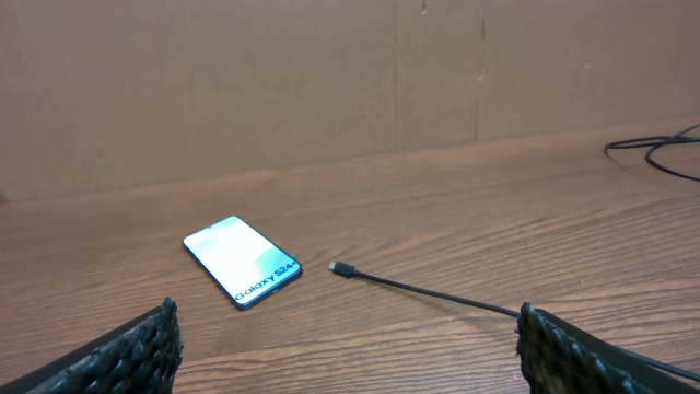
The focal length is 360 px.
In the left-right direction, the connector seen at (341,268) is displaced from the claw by 0.9 centimetres left.
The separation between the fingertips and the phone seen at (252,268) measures 30.0 centimetres.
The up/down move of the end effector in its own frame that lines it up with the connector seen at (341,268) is 15.6 centimetres down.
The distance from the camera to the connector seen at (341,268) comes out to 36.8 centimetres.
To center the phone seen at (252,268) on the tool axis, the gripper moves 10.4 centimetres left and 15.9 centimetres down.
